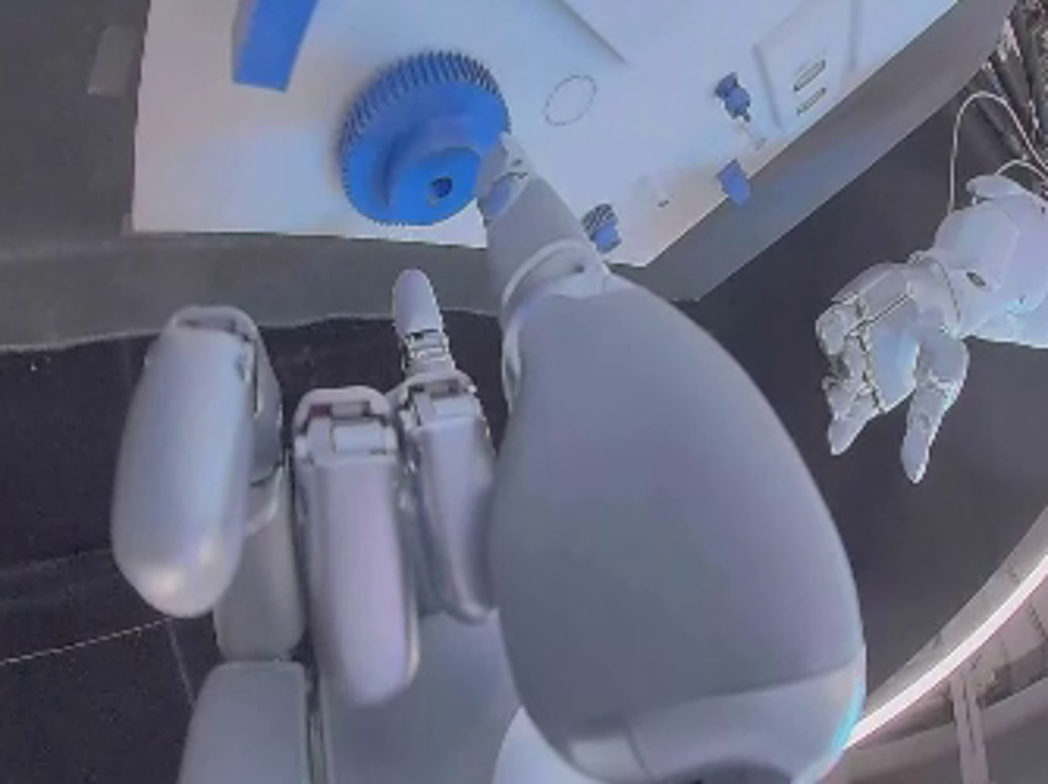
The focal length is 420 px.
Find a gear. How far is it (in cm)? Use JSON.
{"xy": [425, 136], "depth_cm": 11.8}
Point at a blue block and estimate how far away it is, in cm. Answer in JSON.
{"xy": [277, 4], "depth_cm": 5.8}
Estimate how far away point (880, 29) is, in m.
0.193
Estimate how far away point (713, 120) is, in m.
0.229
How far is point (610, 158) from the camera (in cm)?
21.6
